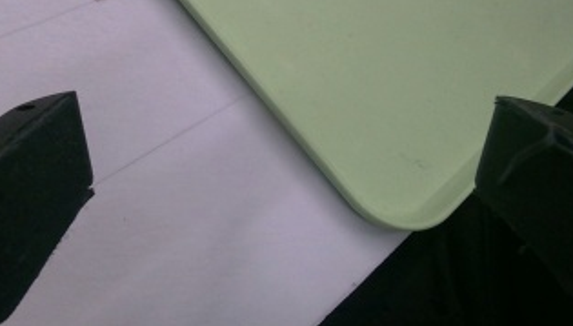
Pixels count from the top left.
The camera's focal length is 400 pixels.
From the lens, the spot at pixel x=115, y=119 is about 0.181 m away.
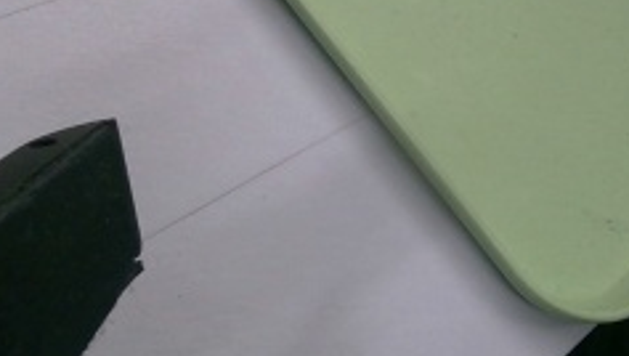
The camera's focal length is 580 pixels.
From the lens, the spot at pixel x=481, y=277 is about 0.188 m away.
